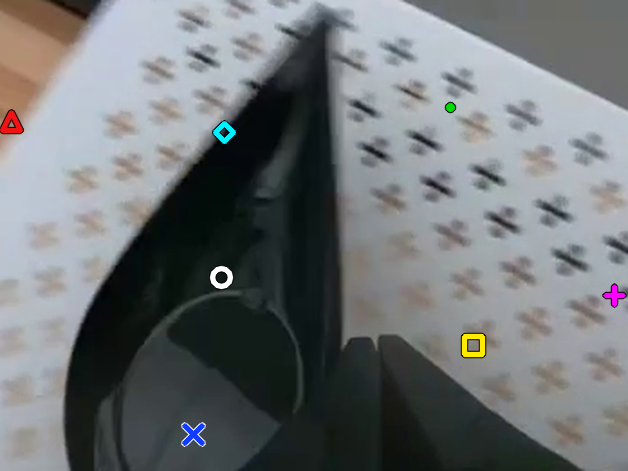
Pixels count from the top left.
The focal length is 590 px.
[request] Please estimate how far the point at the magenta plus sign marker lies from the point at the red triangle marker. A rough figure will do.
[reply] The 3D distance between the point at the magenta plus sign marker and the point at the red triangle marker comes to 12 in.
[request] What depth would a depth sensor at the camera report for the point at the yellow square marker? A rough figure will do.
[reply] From the look of it, the point at the yellow square marker is 5 in from the camera.
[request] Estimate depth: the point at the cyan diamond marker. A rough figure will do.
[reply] The camera is separated from the point at the cyan diamond marker by 5 in.
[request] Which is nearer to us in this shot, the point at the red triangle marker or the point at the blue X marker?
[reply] Of the point at the red triangle marker and the point at the blue X marker, nearest the camera position is the point at the blue X marker.
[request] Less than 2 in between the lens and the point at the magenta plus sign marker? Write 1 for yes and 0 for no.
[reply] 0
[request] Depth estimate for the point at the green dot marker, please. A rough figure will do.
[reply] The point at the green dot marker sits 5 in from the camera.
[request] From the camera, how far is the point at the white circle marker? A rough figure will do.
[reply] The distance from the camera to the point at the white circle marker is 5 in.
